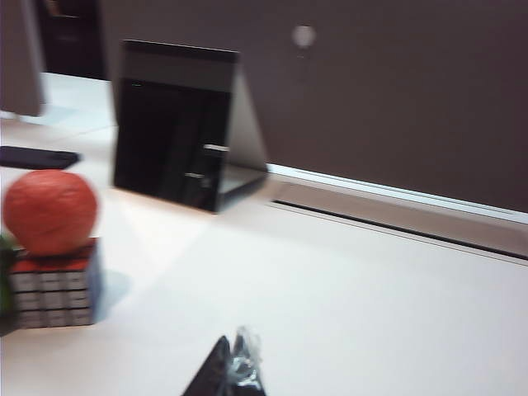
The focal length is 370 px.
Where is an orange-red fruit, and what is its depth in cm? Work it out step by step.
Position in the image: (50, 211)
Endpoints: (48, 170), (54, 254)
Size in the image = sqrt((54 - 48)**2 + (254 - 170)**2) = 84 px
True size ~ 6.9 cm
Distance = focal length * true size / size in the image = 370 * 6.9 / 84 = 30.4 cm
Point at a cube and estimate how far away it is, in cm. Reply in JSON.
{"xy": [52, 290], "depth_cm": 30.9}
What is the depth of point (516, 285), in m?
0.449
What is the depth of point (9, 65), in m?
0.862
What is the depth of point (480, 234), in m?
0.568
